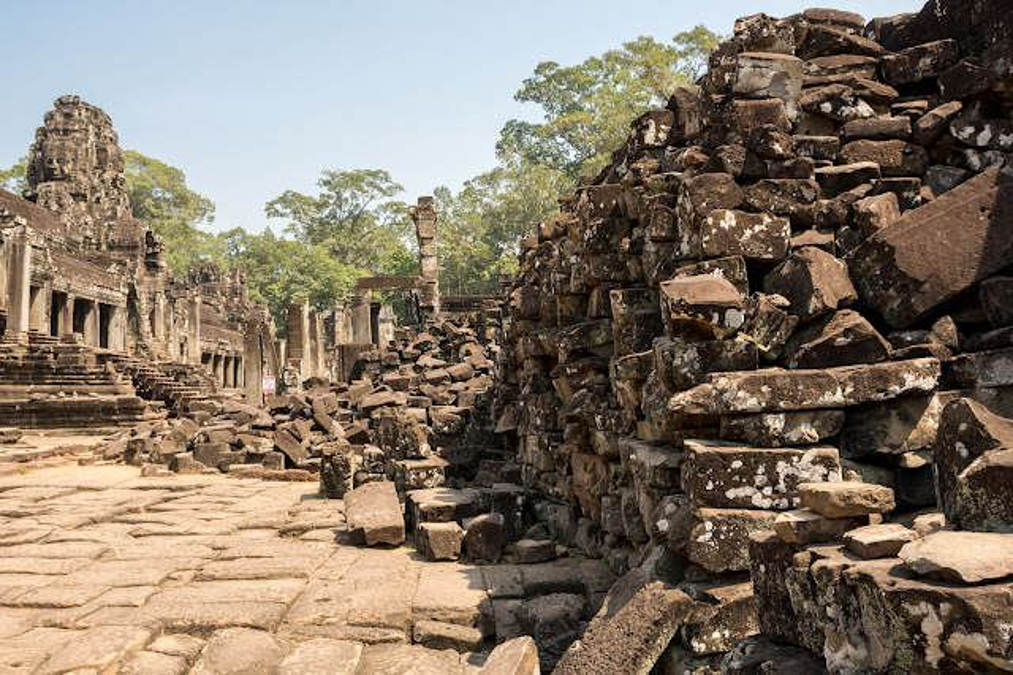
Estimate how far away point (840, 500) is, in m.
2.71
